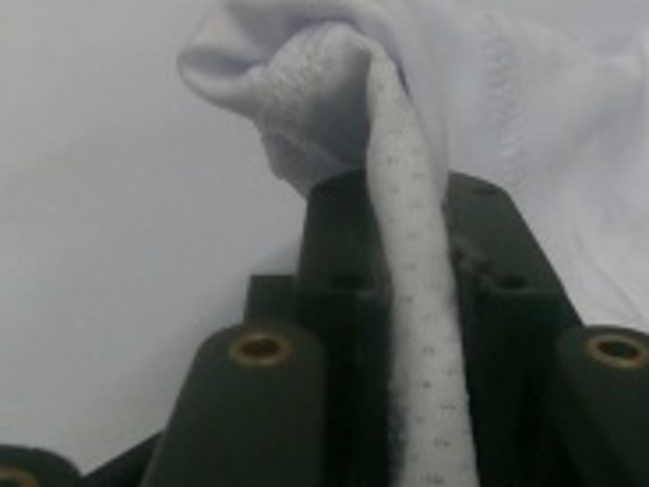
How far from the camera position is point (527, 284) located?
0.282 ft

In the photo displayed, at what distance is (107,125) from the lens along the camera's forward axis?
0.520ft

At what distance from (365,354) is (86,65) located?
0.358 ft

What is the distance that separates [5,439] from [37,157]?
0.057 meters

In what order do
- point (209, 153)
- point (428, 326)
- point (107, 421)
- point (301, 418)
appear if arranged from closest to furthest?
point (301, 418) < point (428, 326) < point (107, 421) < point (209, 153)

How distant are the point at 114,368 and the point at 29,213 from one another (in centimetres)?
3.7

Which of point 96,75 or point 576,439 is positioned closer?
point 576,439

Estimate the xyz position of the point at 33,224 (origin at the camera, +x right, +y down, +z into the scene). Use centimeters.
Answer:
(-5.5, -0.3, 14.6)

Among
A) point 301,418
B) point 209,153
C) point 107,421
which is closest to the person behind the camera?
point 301,418

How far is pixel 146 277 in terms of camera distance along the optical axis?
14.1 cm

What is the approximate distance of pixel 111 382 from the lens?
0.428 feet

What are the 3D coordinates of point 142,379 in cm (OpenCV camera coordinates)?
(-3.1, 2.3, 13.1)

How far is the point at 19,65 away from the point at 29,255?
4.7cm

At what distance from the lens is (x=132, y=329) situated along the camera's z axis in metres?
0.136

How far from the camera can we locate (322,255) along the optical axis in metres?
0.093

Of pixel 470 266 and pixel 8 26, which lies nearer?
pixel 470 266

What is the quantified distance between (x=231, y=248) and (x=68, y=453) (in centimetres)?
4.6

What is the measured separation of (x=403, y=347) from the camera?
0.088 m

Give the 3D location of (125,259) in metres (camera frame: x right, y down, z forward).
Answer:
(-0.037, 0.003, 0.143)

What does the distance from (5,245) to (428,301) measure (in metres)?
0.089

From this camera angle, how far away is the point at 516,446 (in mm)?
87

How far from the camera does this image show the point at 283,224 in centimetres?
14.9

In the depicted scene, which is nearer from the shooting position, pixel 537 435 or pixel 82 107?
pixel 537 435
